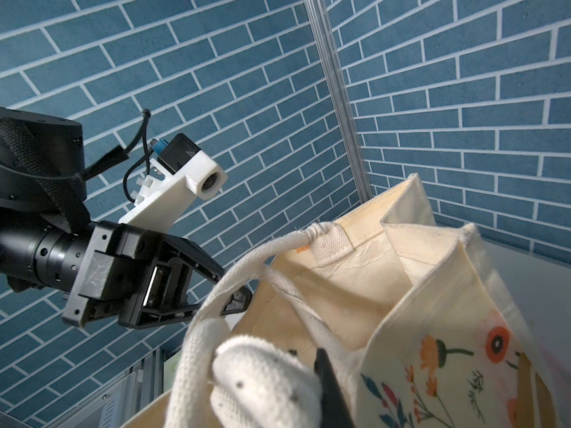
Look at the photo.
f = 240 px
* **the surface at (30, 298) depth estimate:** 51.5 centimetres
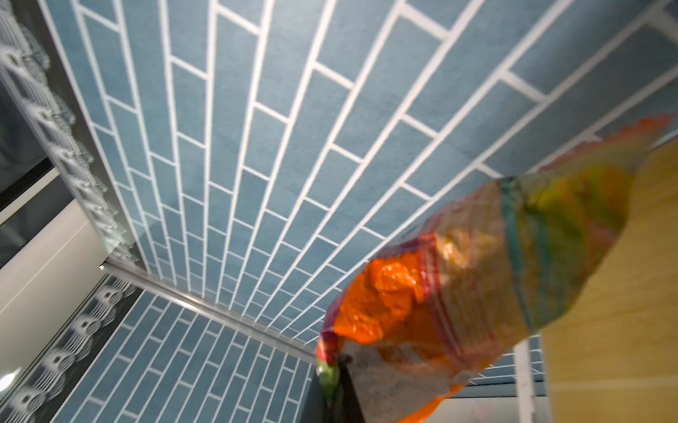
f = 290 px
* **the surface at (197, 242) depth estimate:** 54.3 centimetres
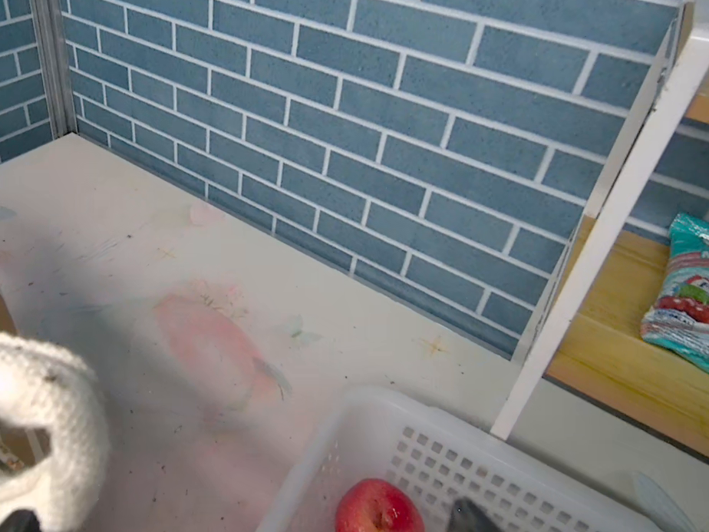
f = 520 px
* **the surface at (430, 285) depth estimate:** 66.8 centimetres
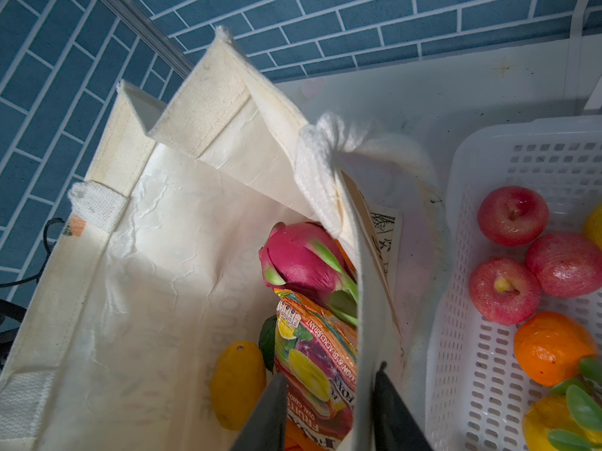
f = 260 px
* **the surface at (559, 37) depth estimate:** 35.0 centimetres
